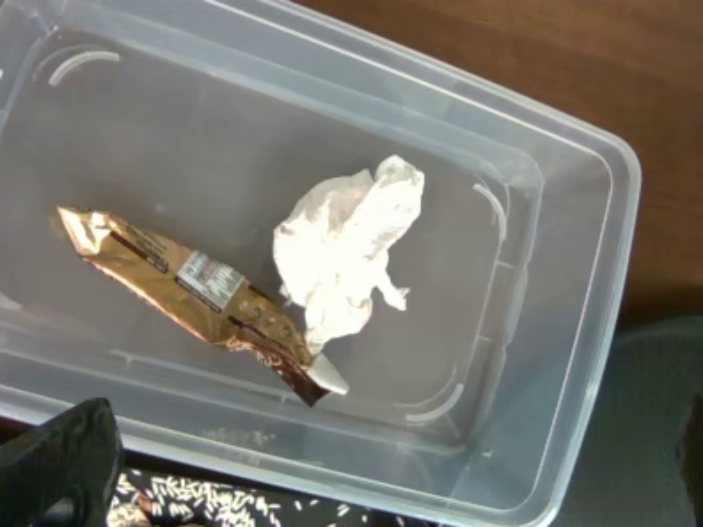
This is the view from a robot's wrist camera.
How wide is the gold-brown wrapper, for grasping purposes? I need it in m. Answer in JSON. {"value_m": 0.036}
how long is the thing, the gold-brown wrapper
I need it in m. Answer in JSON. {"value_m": 0.140}
